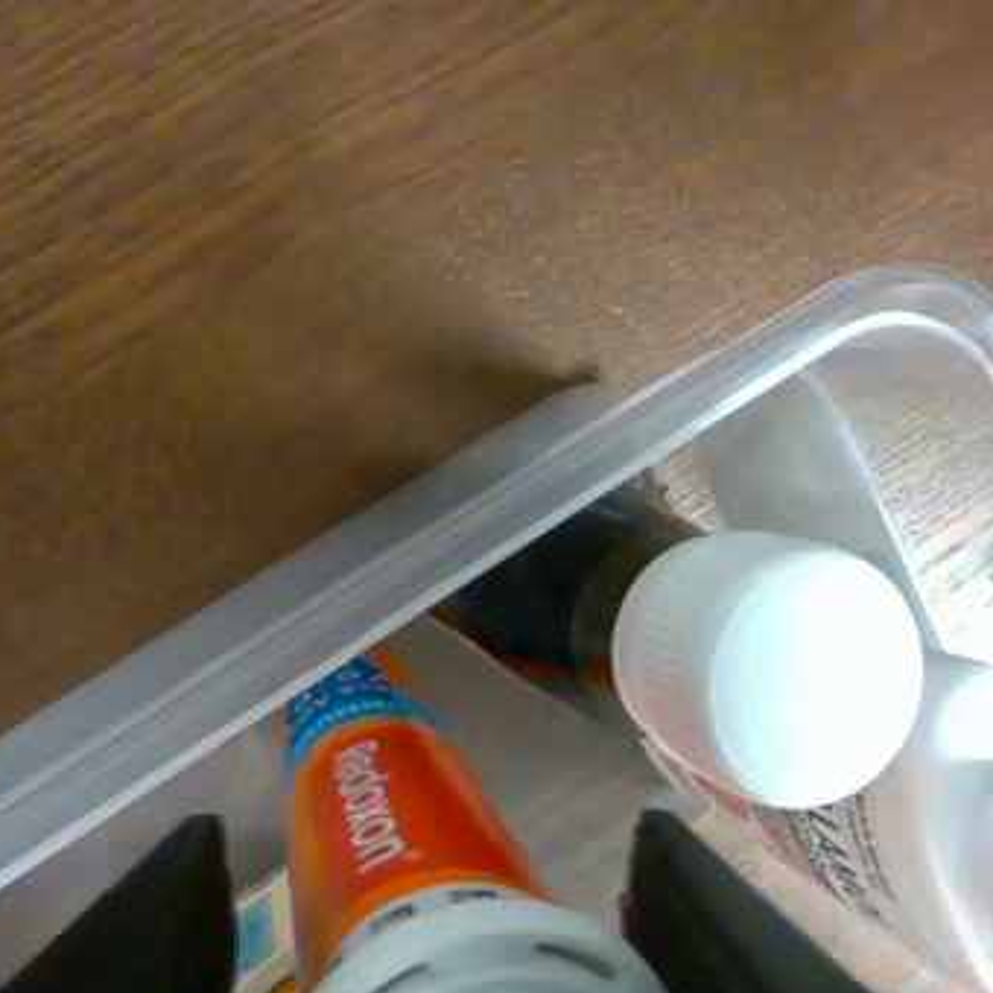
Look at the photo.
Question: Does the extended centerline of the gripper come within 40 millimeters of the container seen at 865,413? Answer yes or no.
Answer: No.

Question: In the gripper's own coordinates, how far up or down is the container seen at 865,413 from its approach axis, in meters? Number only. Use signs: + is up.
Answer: 0.022

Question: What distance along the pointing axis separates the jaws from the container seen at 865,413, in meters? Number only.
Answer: 0.074

